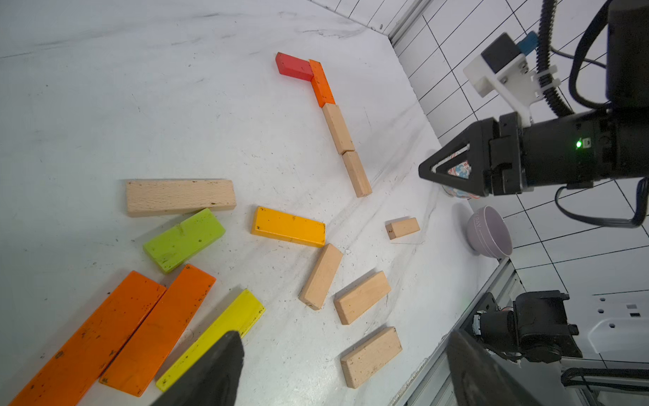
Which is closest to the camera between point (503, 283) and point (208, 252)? point (208, 252)
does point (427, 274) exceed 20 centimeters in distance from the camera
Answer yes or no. Yes
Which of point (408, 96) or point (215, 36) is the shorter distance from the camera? point (215, 36)
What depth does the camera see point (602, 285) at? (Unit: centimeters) 49.7
